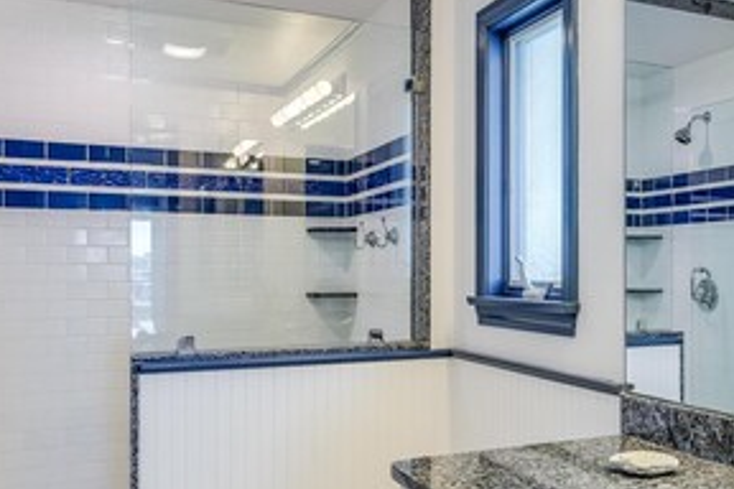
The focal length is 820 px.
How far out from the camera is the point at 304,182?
119 inches

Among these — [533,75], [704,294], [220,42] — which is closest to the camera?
[704,294]

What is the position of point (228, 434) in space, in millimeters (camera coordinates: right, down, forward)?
(-402, 575, 2556)

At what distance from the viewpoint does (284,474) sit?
2.60 meters

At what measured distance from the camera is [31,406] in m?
3.61

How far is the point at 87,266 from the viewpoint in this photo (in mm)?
3689

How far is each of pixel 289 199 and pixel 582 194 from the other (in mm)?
1261

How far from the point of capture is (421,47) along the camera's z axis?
9.48ft

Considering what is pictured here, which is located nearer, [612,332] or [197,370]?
[612,332]

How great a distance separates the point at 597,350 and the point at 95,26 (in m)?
2.68

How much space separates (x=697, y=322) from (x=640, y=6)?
74 centimetres

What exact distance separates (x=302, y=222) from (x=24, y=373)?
4.69ft

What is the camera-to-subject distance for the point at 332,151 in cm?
308

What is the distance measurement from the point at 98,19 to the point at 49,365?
1450 mm

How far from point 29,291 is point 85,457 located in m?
0.72

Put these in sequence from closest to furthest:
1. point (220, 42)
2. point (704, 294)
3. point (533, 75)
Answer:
point (704, 294), point (533, 75), point (220, 42)

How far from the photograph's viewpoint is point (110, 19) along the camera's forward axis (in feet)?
12.2

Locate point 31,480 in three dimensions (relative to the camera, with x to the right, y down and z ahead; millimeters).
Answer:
(-1334, 970, 3601)

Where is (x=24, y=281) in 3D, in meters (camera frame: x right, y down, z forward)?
(-1.35, 0.16, 3.62)

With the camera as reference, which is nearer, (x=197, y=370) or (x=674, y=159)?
(x=674, y=159)

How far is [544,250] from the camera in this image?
2369 millimetres

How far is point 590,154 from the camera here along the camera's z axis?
2.01 metres
